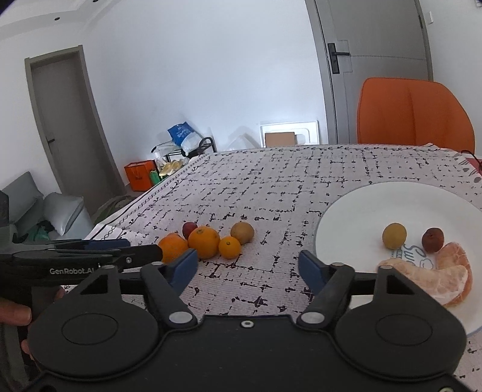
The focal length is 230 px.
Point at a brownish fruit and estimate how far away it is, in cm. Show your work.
Pixel: (243, 232)
Opposite edges: (234, 224), (251, 239)
Span in pixels = sqrt((251 - 234)^2 + (239 - 224)^2) = 23 px
Physical span: about 2.6 cm
Distance from the camera = focal length * physical span / span in pixels = 230 * 2.6 / 23 = 26.0 cm
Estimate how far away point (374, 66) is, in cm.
118.4
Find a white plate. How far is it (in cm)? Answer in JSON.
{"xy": [350, 228], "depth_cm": 21.5}
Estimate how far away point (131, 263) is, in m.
0.166
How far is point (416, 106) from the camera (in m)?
0.560
